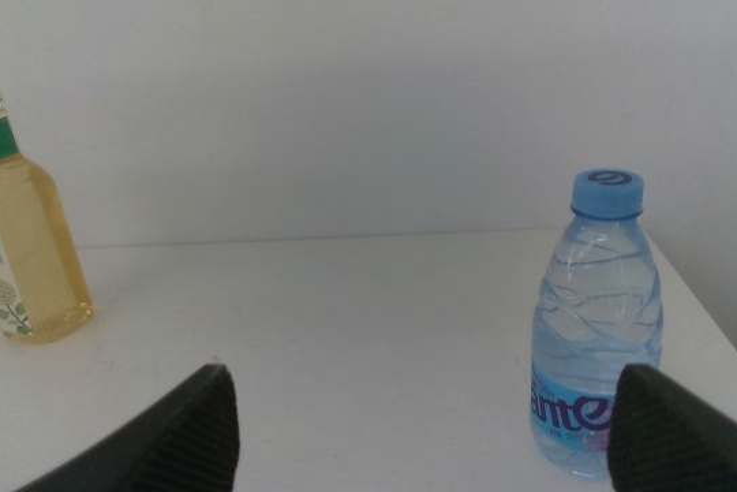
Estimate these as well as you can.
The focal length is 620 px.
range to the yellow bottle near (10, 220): 0.45 m
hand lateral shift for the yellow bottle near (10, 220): Left by 0.29 m
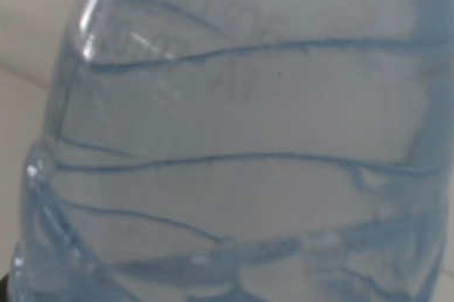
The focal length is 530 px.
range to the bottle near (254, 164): 0.33 m
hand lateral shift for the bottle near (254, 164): Right by 0.05 m
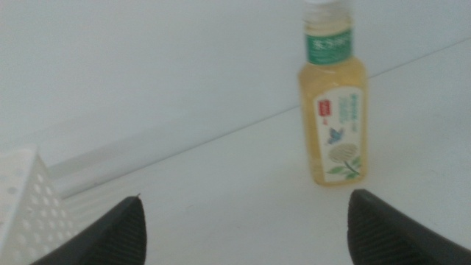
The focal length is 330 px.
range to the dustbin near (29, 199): 0.27 m
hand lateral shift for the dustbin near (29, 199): Left by 0.17 m
